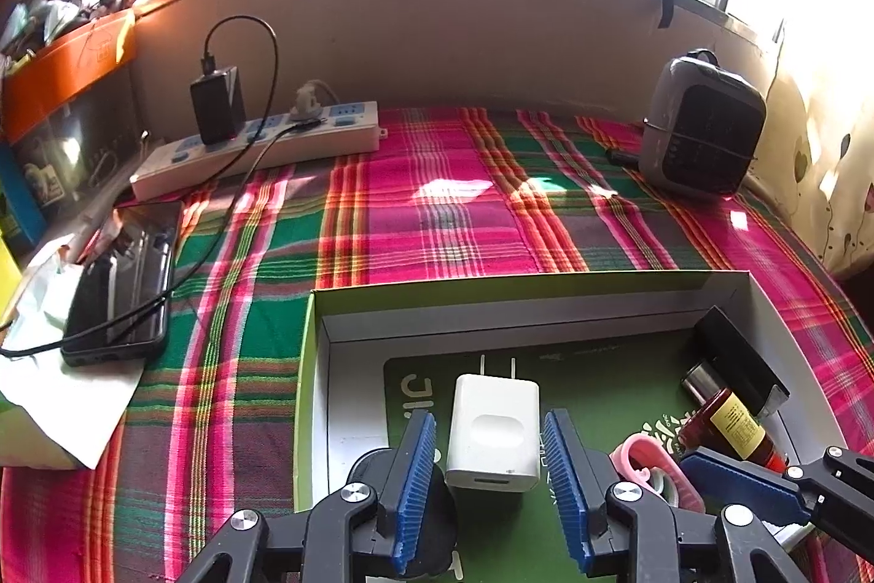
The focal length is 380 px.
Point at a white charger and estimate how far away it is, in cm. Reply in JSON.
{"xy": [492, 452], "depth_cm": 12.3}
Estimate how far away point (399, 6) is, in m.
0.309
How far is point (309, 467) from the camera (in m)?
0.107
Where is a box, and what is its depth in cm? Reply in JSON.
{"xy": [605, 344], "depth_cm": 18.6}
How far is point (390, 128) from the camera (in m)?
0.332
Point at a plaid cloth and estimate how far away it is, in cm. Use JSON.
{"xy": [462, 191], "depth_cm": 26.5}
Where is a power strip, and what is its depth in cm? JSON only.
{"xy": [349, 130], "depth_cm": 27.2}
